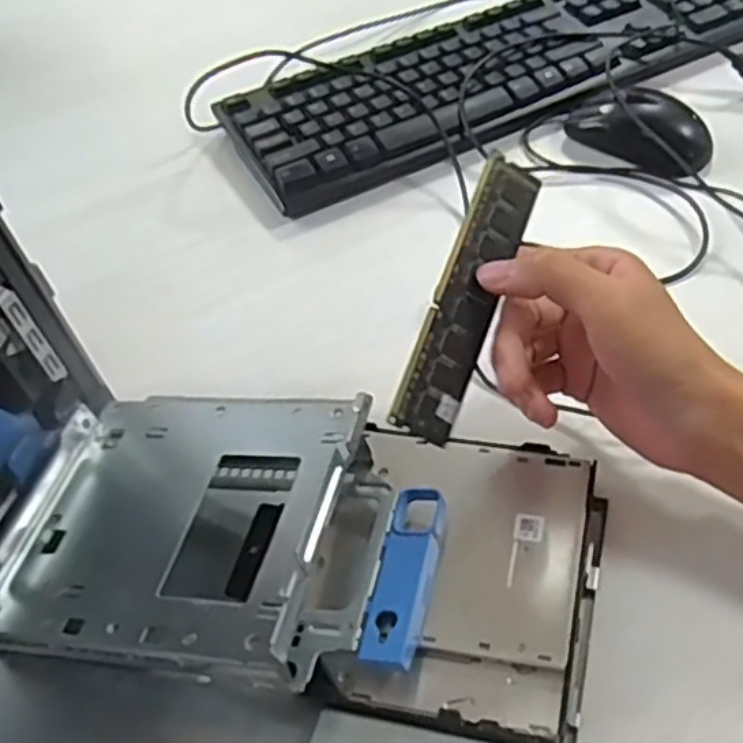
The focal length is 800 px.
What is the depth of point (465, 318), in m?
0.35
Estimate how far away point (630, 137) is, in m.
0.56
